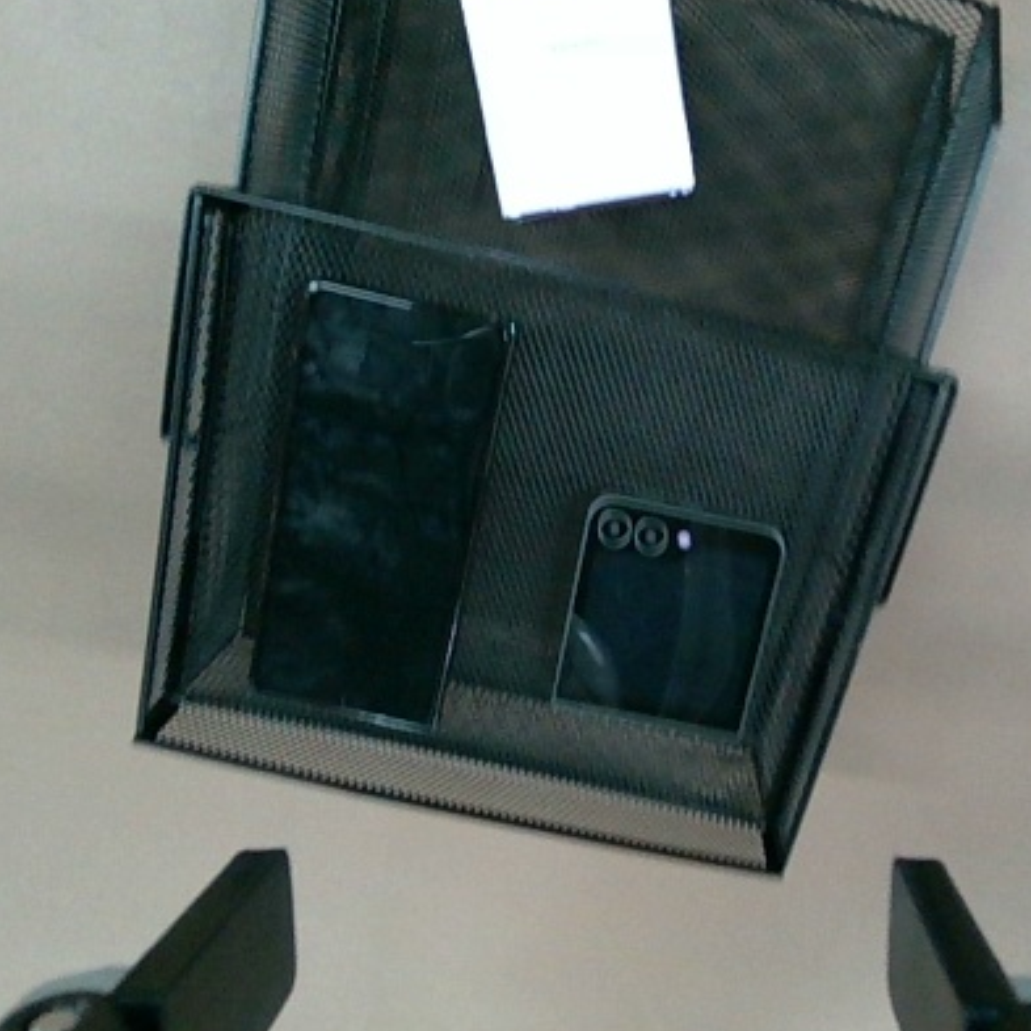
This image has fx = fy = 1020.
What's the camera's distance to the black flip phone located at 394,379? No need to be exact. Around 34 cm.
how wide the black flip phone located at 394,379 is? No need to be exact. Around 7 cm.
